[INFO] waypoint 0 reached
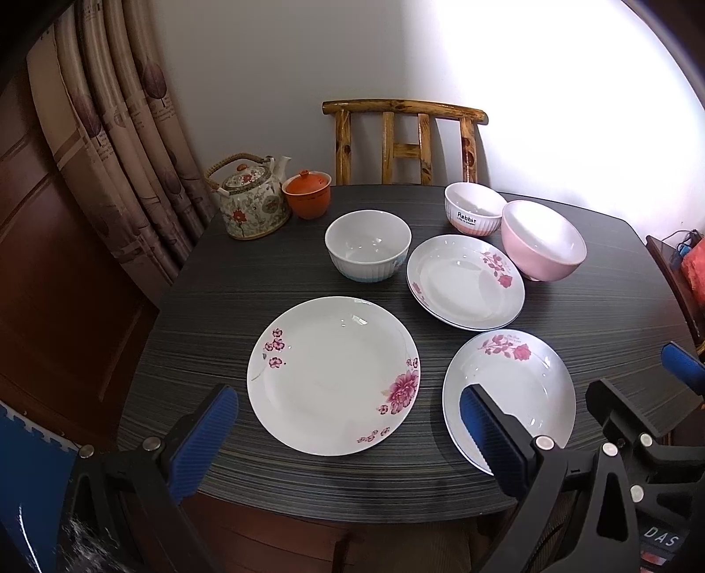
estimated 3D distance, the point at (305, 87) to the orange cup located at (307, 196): 38.3 cm.
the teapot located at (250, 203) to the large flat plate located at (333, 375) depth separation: 11.8 cm.
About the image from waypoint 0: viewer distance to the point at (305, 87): 50.8 cm.
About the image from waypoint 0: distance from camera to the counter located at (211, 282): 39.7 cm.
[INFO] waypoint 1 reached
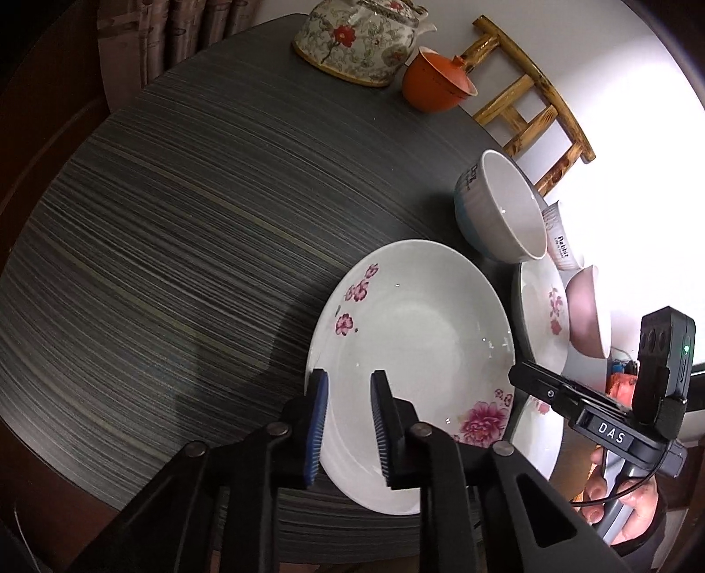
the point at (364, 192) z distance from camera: 19.2 cm.
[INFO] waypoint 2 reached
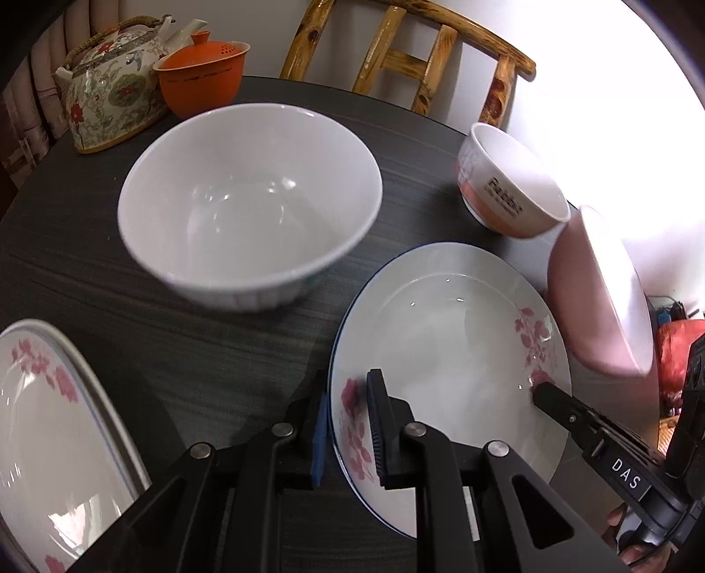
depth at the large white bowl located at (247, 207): 13.6 cm.
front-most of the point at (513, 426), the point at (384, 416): The point at (384, 416).
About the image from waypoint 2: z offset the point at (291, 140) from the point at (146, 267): 5.4 cm.
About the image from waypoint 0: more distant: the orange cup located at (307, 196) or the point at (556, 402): The orange cup located at (307, 196).
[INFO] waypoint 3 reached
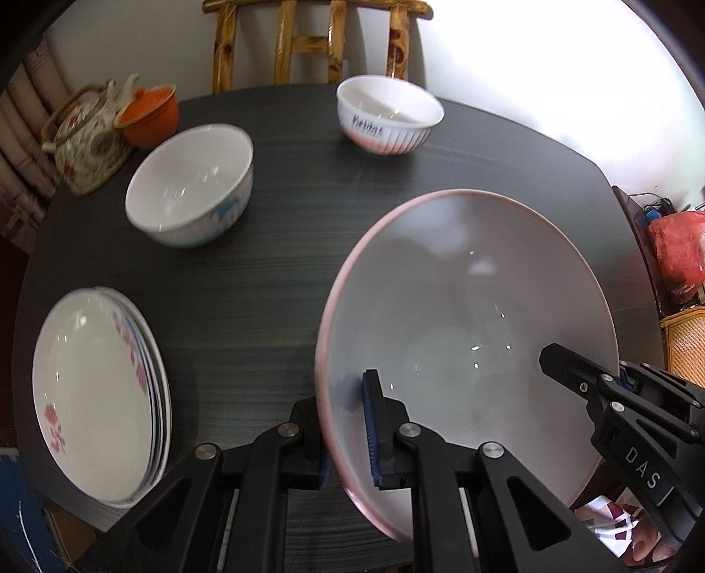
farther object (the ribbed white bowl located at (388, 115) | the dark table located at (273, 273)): The ribbed white bowl.
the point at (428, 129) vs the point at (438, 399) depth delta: 7.5 cm.
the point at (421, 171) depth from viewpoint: 25.8 cm.
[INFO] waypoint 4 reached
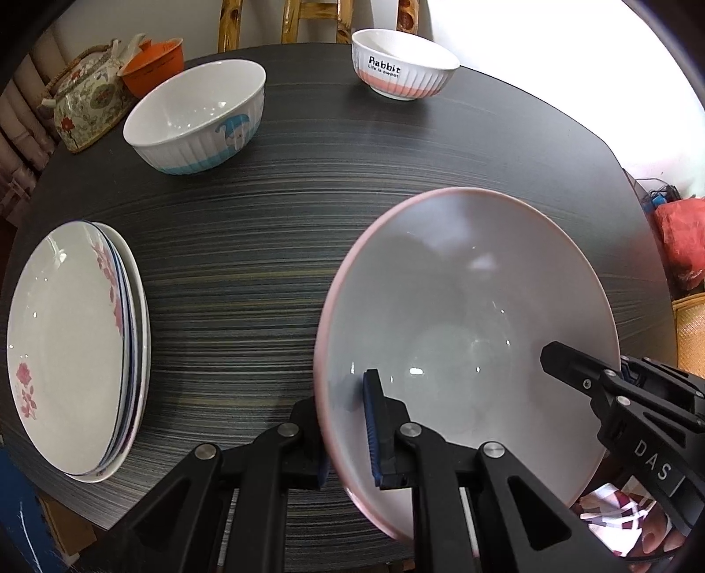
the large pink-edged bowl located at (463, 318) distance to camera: 13.7 cm.
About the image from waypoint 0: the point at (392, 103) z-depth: 50.1 cm.
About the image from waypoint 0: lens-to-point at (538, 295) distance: 32.9 cm.
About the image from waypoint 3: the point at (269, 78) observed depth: 40.1 cm.
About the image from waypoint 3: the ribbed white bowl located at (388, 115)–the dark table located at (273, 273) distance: 23.2 cm.
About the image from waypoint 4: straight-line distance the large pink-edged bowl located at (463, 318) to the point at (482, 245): 4.0 cm.
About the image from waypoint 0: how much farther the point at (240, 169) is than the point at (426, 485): 18.6 cm.
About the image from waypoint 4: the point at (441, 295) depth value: 13.2 cm.
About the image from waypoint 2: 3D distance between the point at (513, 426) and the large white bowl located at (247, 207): 20.8 cm.
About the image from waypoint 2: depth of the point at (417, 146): 23.0 cm.
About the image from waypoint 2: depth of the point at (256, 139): 11.9 cm.
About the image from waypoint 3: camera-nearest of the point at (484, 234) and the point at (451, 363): The point at (484, 234).
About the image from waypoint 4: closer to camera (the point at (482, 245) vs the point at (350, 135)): The point at (482, 245).
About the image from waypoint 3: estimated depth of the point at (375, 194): 24.0 cm.
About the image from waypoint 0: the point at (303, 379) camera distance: 28.4 cm.
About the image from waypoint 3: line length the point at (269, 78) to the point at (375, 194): 44.6 cm.
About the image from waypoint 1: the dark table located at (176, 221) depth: 12.9 cm.
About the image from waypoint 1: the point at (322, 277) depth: 16.5 cm.
